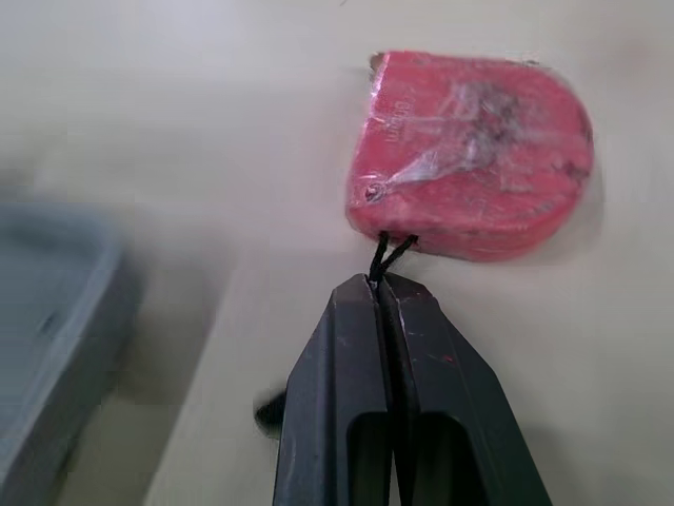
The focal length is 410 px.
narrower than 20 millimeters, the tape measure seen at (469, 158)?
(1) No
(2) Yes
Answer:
1
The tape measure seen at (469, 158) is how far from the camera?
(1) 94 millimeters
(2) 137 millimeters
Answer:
1
